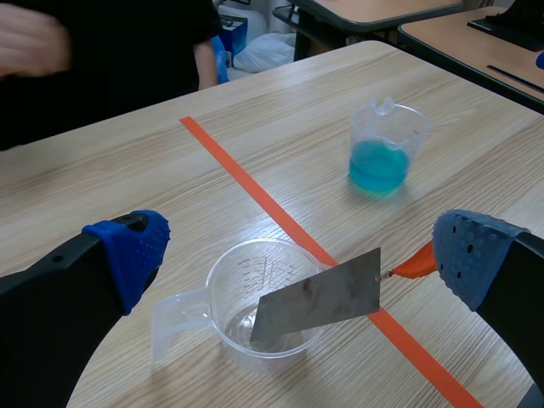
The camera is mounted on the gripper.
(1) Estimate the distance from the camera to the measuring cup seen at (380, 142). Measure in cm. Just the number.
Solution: 38.4
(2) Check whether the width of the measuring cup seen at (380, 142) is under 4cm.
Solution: no
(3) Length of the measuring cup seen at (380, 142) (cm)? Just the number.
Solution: 11.7
